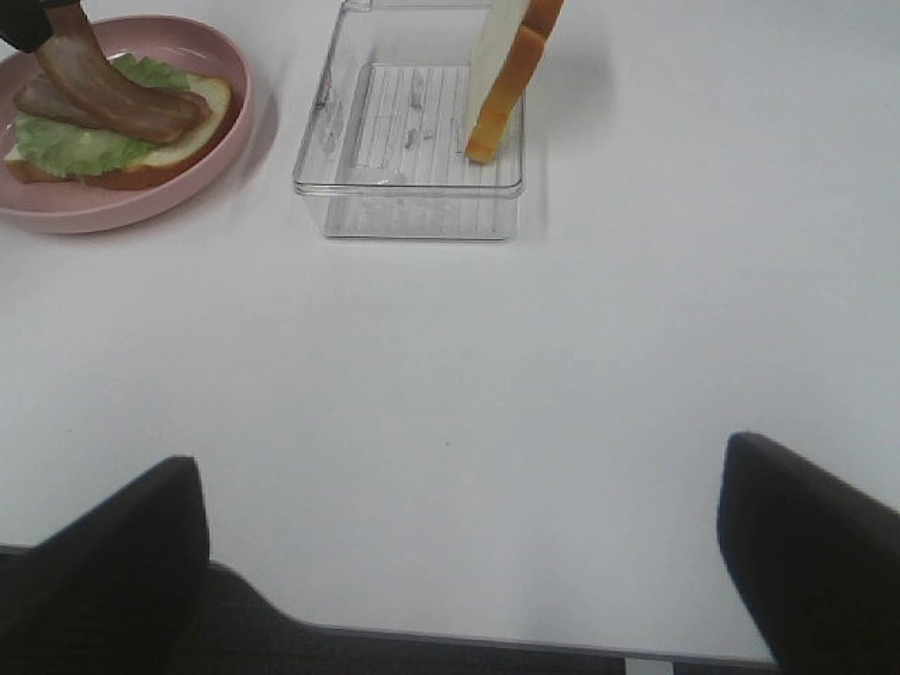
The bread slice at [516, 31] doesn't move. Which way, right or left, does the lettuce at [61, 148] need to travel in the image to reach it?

right

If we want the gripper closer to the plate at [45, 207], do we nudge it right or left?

left

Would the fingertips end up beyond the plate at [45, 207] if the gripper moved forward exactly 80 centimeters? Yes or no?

yes

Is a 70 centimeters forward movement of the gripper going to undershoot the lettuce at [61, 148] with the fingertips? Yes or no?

no

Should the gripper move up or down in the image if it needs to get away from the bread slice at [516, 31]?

down

